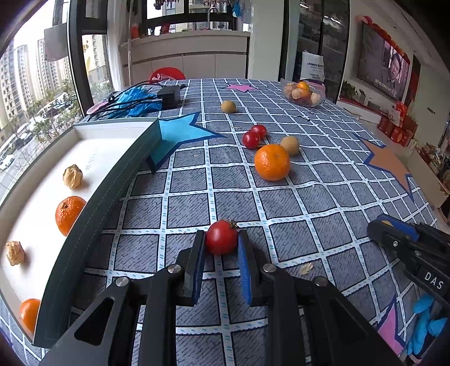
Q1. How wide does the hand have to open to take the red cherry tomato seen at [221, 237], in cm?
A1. 2.1 cm

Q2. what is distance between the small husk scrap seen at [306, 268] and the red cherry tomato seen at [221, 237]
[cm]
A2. 7.0 cm

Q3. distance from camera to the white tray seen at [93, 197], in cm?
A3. 11.1 cm

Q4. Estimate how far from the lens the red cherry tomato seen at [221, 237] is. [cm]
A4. 10.9 cm

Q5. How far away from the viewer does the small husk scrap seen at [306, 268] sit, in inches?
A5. 4.3 in

